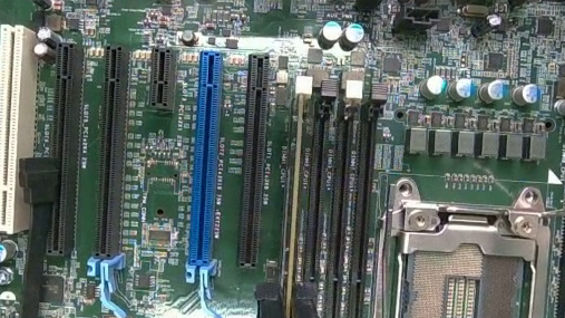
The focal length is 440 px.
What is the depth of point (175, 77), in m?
0.192
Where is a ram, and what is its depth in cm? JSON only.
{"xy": [294, 193], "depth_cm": 18.8}
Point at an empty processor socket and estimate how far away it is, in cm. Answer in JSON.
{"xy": [463, 281], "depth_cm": 19.3}
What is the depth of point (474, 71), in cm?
19.4
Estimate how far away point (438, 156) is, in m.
0.194
